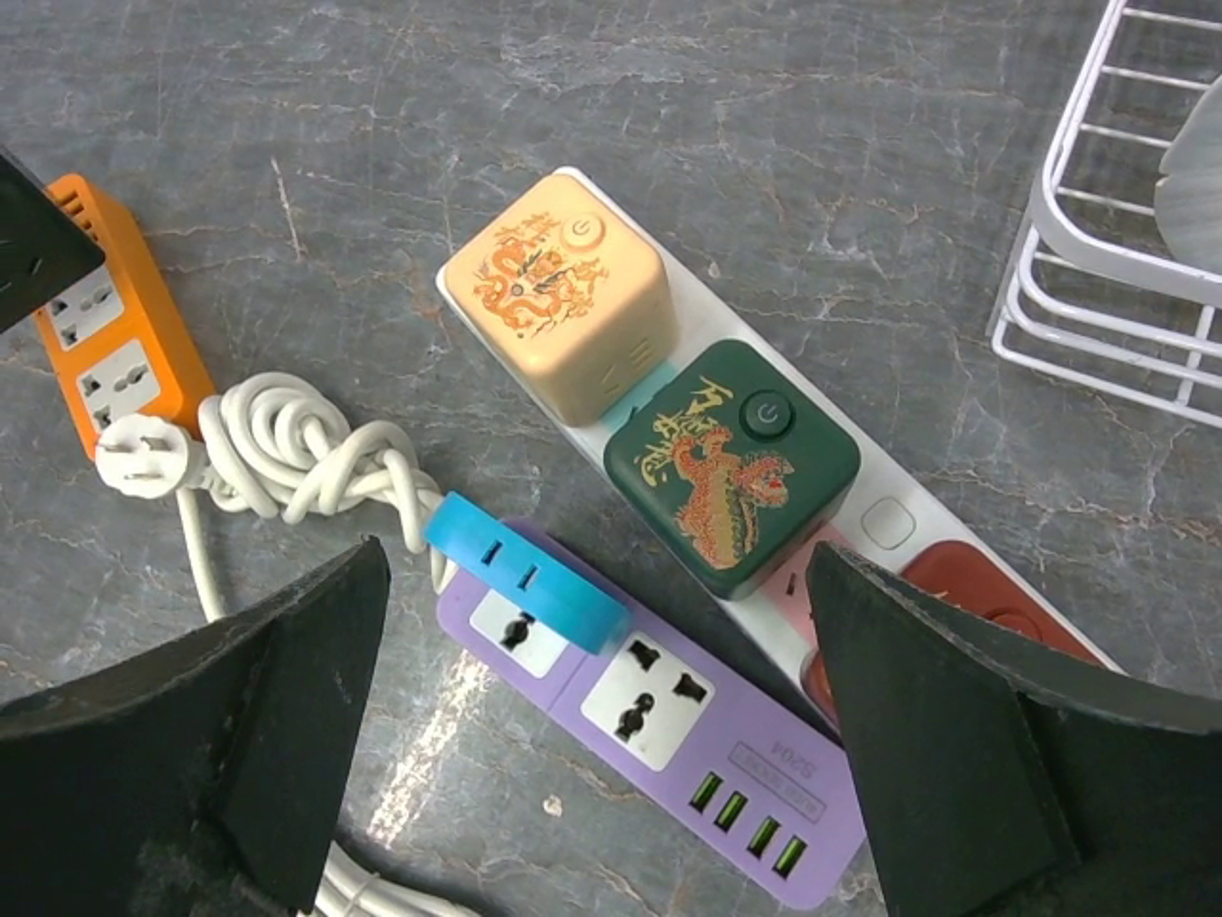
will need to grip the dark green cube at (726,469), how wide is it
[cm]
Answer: 5.7 cm
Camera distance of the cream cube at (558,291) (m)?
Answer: 0.232 m
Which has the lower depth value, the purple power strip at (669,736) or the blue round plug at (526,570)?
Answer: The blue round plug
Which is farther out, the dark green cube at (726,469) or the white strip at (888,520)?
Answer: The white strip
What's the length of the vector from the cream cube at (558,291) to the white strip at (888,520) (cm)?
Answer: 13.4 cm
